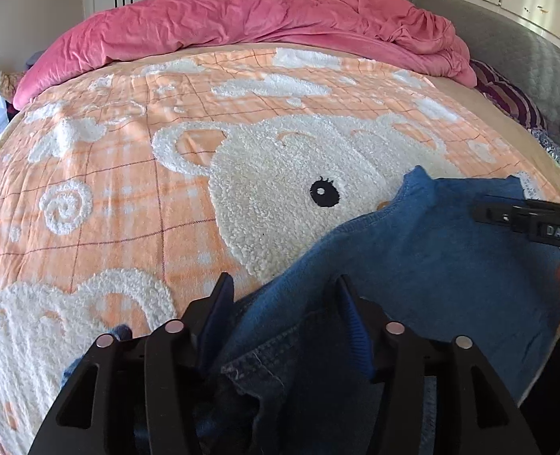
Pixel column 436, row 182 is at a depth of 18.9 centimeters.
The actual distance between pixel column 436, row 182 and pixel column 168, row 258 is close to 22.8 centimeters.
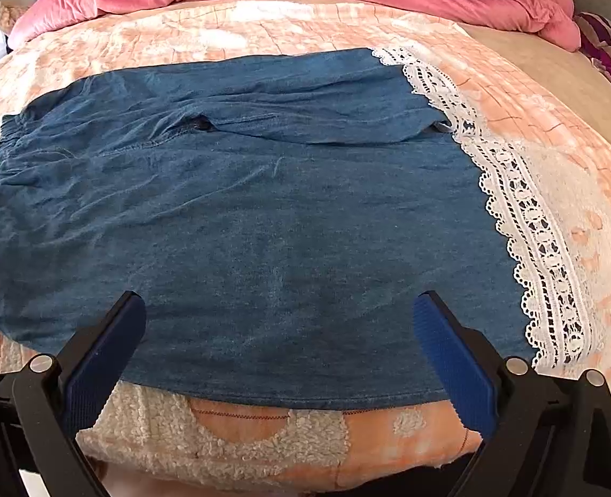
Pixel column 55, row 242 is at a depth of 17.7 centimeters.
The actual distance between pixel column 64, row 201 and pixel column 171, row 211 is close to 9.6 centimeters.
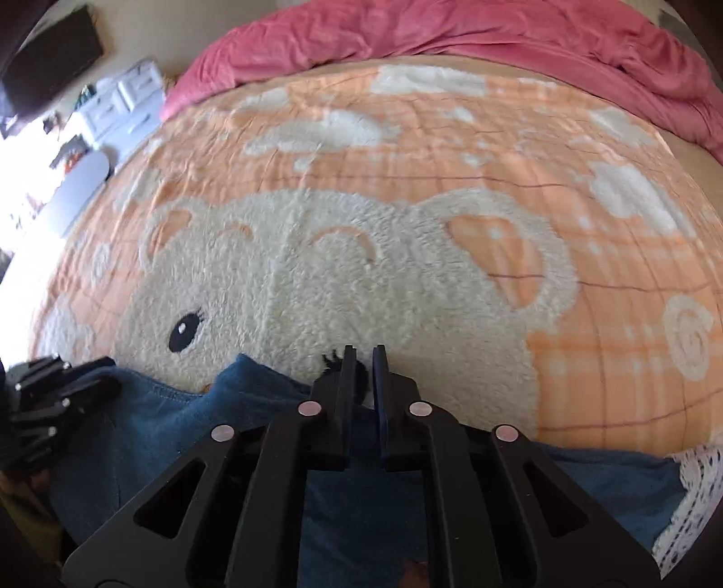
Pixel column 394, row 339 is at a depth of 13.2 centimeters.
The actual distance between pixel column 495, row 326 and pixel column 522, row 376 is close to 2.8 centimeters.
